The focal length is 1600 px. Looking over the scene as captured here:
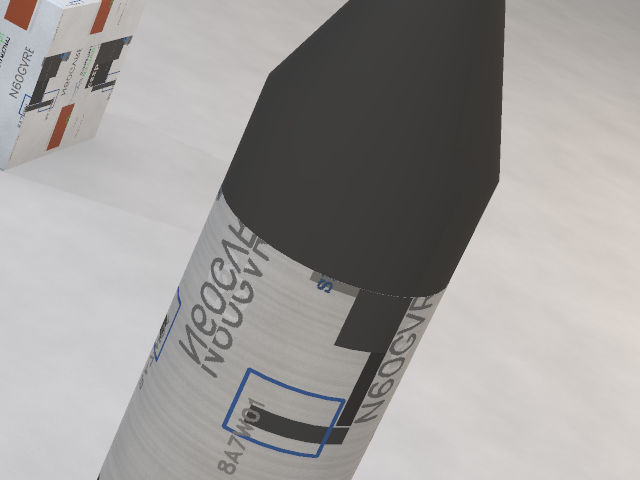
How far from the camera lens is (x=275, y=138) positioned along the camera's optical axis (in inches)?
17.97

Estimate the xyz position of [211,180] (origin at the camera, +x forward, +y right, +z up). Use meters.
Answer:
(0.902, -0.061, 0.034)

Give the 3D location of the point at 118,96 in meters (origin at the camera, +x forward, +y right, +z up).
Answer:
(0.961, -0.121, 0.086)

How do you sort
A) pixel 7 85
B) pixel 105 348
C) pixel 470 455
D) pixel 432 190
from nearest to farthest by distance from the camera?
pixel 432 190, pixel 105 348, pixel 470 455, pixel 7 85

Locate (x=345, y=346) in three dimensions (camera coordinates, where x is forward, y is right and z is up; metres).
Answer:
(0.466, 0.007, -0.031)

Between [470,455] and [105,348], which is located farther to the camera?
[470,455]

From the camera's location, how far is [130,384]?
66.6 centimetres

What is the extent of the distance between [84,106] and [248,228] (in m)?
0.407

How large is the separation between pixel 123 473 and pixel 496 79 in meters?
0.170

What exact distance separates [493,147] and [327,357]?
3.07 inches

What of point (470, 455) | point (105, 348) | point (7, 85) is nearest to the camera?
point (105, 348)

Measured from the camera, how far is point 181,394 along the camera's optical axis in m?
0.483

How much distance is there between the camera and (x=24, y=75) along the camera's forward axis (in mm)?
783

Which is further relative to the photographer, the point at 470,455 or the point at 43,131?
the point at 43,131

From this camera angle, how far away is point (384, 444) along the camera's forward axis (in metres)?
0.709

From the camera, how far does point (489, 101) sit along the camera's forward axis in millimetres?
457

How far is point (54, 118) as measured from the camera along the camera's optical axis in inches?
32.41

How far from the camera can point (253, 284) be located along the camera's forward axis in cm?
46.4

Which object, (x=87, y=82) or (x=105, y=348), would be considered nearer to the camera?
(x=105, y=348)

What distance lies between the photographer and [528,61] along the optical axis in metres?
1.475

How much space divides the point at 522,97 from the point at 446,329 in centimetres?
53.7

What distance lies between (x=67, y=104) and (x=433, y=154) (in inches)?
16.48

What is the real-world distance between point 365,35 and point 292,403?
0.110 metres
